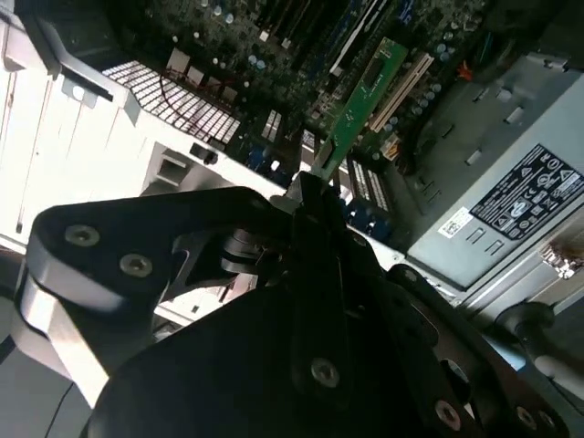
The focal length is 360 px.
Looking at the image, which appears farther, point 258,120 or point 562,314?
point 562,314

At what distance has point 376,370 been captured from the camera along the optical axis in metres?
0.079

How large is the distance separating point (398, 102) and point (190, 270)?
12.48 inches

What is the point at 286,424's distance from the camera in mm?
60

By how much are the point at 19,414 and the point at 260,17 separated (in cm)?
192.0

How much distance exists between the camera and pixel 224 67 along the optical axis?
0.360 m

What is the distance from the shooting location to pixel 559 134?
0.234 m

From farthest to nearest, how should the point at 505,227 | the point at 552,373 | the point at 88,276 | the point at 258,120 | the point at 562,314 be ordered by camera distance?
the point at 562,314 > the point at 552,373 > the point at 258,120 > the point at 505,227 > the point at 88,276

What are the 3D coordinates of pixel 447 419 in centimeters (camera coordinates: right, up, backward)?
(2.9, -3.8, -6.7)

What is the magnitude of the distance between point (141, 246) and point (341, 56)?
0.846 feet

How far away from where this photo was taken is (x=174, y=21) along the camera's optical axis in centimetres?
34.6

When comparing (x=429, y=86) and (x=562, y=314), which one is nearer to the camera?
(x=429, y=86)

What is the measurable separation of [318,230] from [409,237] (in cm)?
20.0

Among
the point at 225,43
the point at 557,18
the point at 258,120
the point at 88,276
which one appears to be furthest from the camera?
the point at 225,43

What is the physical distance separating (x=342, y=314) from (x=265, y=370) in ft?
0.075

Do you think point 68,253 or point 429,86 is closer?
point 68,253

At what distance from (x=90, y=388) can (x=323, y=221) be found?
0.276 ft

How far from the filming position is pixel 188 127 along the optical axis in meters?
0.287

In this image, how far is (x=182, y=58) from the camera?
335mm

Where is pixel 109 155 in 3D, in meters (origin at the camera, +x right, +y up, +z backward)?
(-0.224, 0.075, -0.445)

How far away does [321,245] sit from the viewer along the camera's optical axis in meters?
0.106

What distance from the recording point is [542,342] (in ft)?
1.622

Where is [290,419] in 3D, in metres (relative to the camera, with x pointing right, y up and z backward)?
(0.000, -0.035, -0.061)
